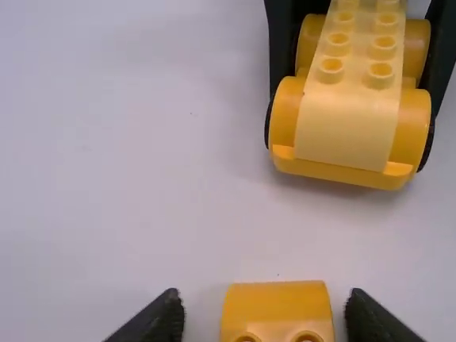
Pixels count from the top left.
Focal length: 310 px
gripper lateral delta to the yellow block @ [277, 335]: Right: 4 millimeters
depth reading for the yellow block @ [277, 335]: 82 millimeters
